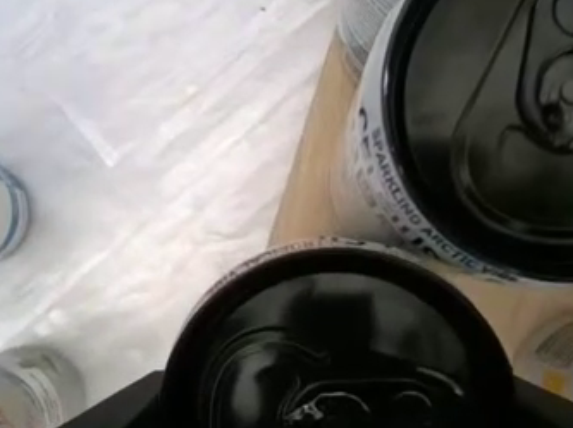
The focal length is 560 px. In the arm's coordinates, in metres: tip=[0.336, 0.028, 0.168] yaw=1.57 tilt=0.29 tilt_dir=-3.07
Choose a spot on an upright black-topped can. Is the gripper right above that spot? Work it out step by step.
Upright black-topped can: pixel (336, 409)
Going straight down, the gripper lands at: (321, 392)
Offset right in the picture ≈ 0.001 m
Offset up in the picture ≈ 0.001 m
Picture right, in the arm's axes = (cos(yaw), sin(yaw)) = (cos(1.57), sin(1.57)) = (0.001, 1.000)
Picture up, in the arm's axes = (-sin(yaw), cos(yaw)) = (-1.000, 0.001)
Move = offset right × picture right + offset up × picture up = 0.001 × (0.001, 1.000) + 0.001 × (-1.000, 0.001) = (-0.001, 0.001) m
Target = tip + move = (0.336, 0.028) + (-0.001, 0.001) = (0.335, 0.029) m
Length of the move = √((-0.001)² + 0.001²) = 0.001 m
Lined up (within 0.02 m)? 0.001 < 0.02, so yes
